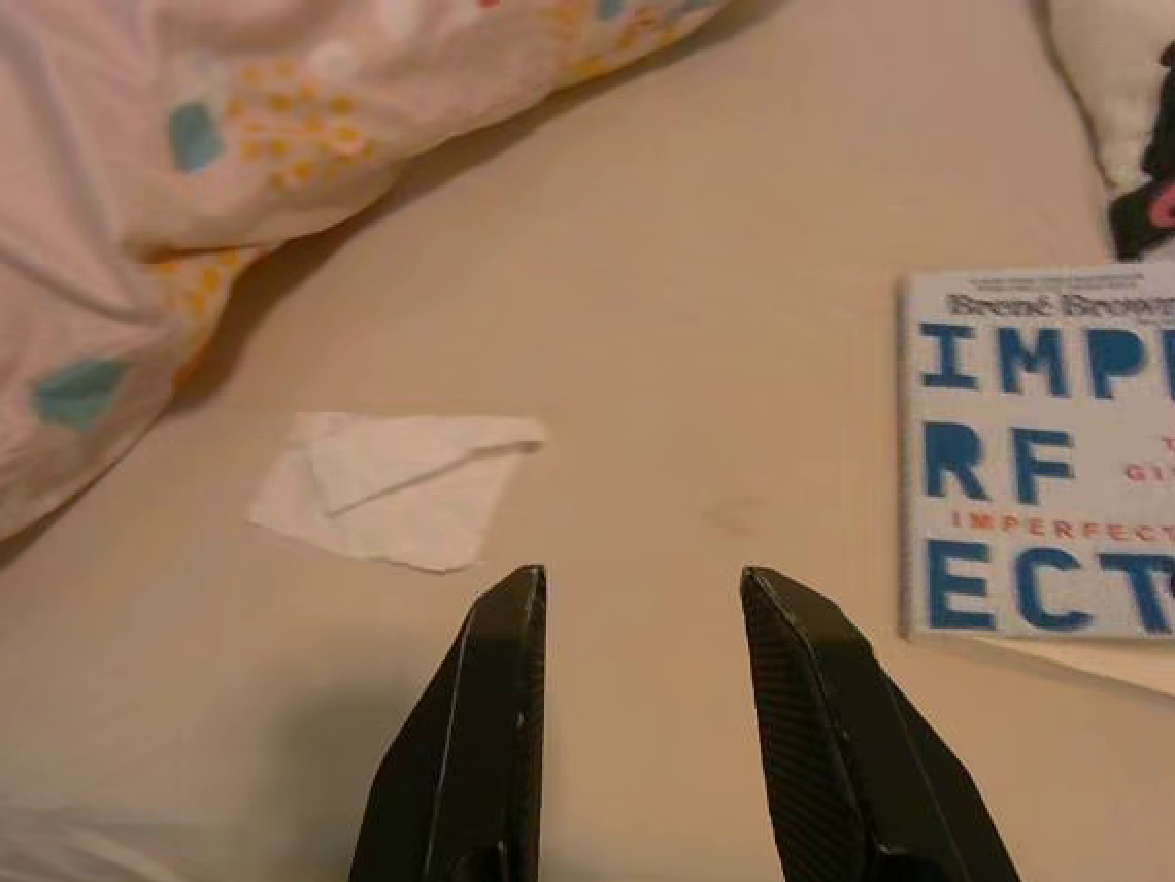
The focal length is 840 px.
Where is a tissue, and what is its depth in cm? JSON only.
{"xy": [400, 483], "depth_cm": 35.1}
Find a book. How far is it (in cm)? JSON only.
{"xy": [1062, 483], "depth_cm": 33.9}
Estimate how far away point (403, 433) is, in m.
0.360
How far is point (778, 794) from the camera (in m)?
0.092
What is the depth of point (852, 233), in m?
0.444
